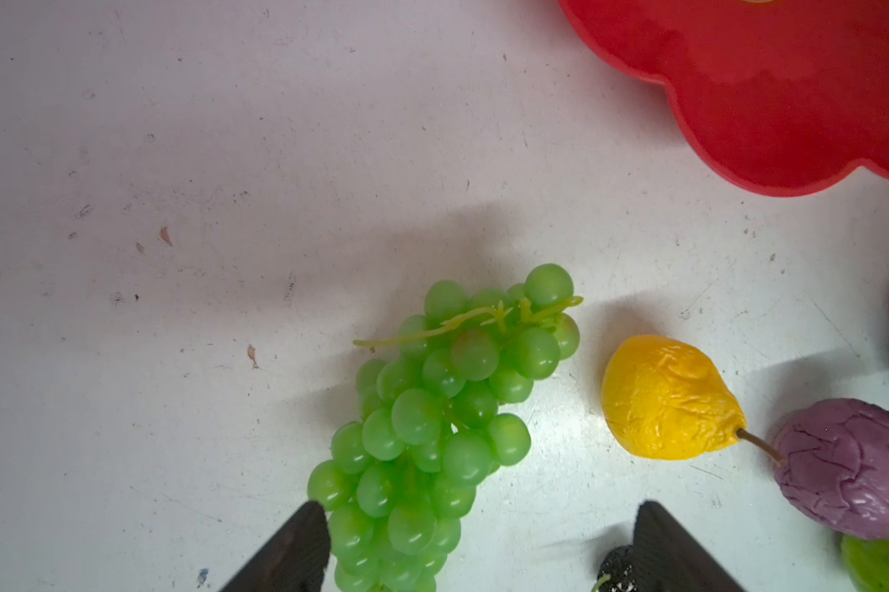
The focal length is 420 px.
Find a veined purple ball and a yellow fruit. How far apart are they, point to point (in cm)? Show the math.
Veined purple ball: at (857, 477), depth: about 18.4 cm
Yellow fruit: at (672, 411), depth: about 17.1 cm
Gap across the image: about 9.4 cm
Depth gap = 18.4 - 17.1 = 1.3 cm
Total distance = sqrt(gap across the image^2 + depth gap^2) = sqrt(9.4^2 + 1.3^2) = 9.5 cm
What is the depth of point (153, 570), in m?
0.203
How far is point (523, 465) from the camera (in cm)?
21.7
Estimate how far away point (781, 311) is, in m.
0.224
